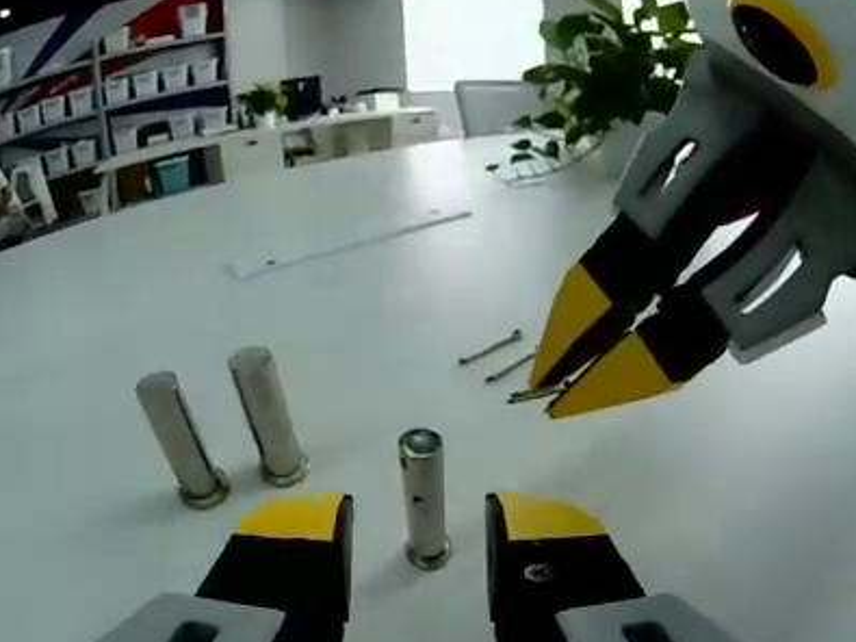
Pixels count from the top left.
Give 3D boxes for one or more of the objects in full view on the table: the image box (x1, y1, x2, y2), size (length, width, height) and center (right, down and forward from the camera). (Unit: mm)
silver metal cylinder: [399, 427, 451, 570]; [13, 12, 61]; [0, 65, 148] mm

